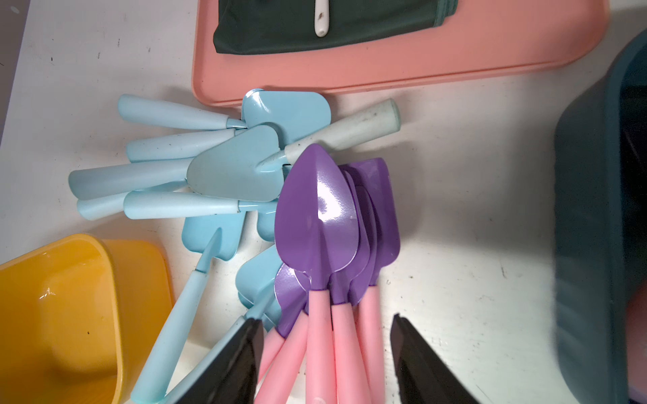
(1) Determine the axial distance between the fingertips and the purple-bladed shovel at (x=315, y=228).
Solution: The purple-bladed shovel at (x=315, y=228): 10.3 centimeters.
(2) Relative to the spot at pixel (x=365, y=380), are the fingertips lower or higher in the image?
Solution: In the image, the fingertips appear higher than the spot at pixel (x=365, y=380).
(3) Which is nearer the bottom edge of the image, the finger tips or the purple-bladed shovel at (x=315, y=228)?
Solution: The finger tips are closer to the bottom edge than the purple-bladed shovel at (x=315, y=228).
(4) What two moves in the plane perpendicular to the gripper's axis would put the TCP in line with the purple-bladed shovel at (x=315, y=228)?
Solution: Move the gripper 0.9 centimeters to the left and 2.0 centimeters down.
